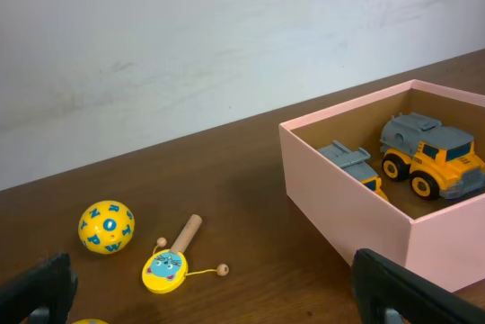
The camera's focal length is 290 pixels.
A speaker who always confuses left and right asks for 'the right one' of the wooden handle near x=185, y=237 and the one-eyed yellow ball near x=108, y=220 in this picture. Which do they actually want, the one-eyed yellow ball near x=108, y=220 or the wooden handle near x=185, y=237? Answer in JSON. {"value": "the one-eyed yellow ball"}
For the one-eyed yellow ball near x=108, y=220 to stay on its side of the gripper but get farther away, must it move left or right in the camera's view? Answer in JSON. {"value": "left"}
